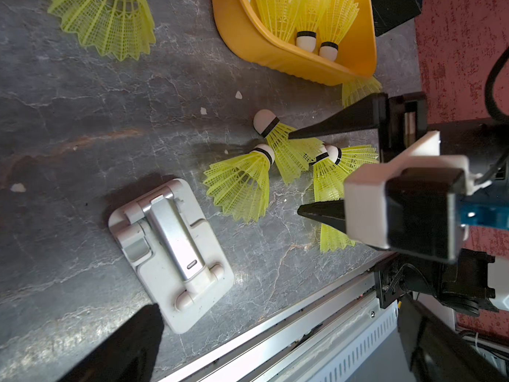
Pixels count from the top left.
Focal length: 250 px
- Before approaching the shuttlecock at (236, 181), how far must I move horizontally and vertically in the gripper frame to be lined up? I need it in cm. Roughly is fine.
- Move the gripper 5 cm to the left and 3 cm down.
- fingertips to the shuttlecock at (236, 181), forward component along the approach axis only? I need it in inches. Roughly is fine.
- That'd be 6 in.
